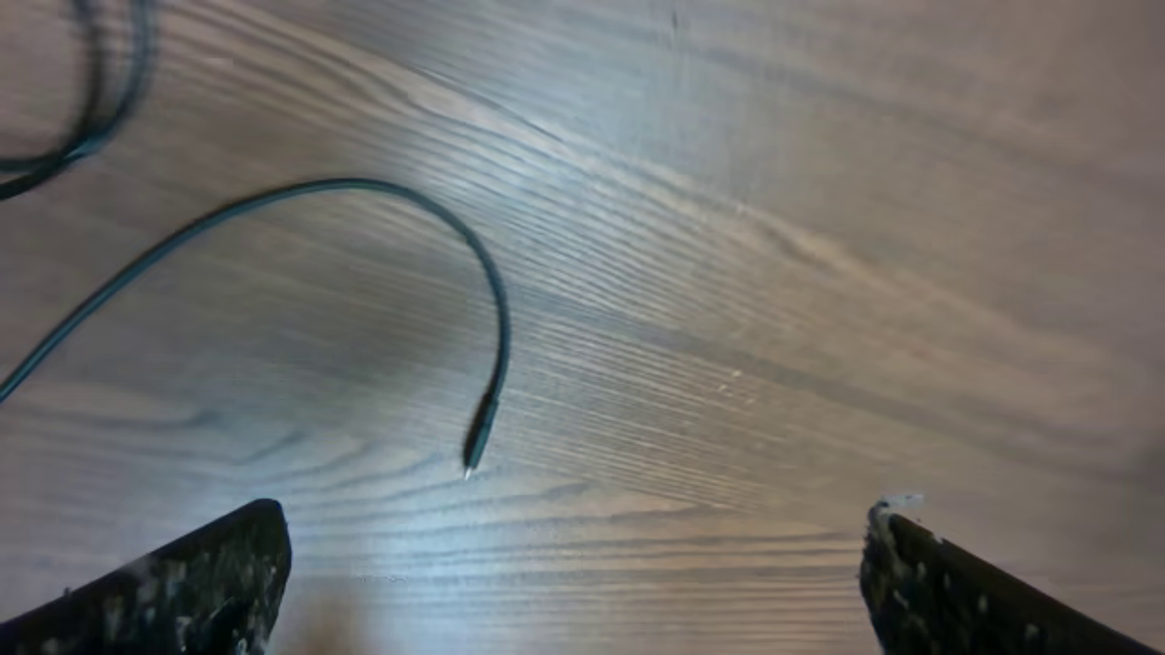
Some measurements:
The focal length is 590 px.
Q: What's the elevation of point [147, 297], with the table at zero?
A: Roughly 0.000 metres.
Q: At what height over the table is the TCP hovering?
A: Roughly 0.190 metres.
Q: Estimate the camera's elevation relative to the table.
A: Roughly 0.270 metres.
